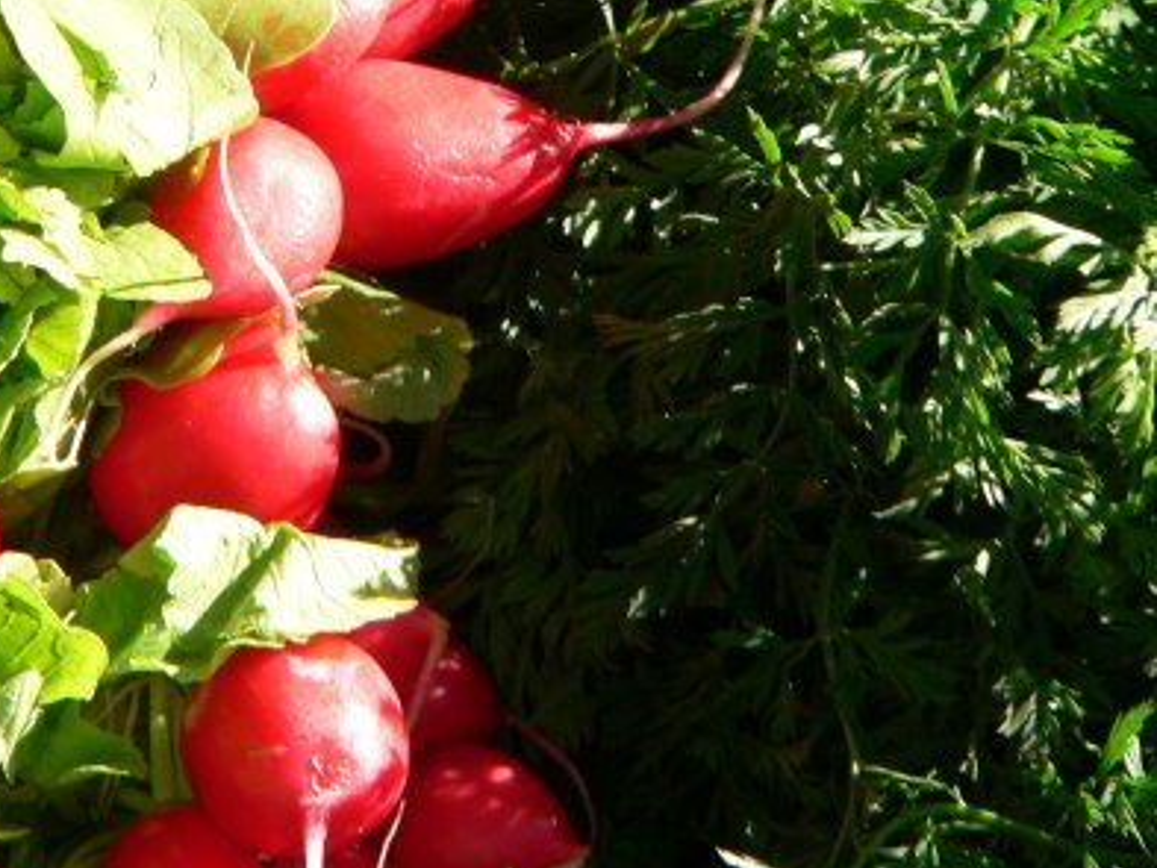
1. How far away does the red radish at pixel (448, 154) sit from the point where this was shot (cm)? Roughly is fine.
Depth: 48 centimetres.
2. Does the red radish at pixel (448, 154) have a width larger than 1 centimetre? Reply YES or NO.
YES
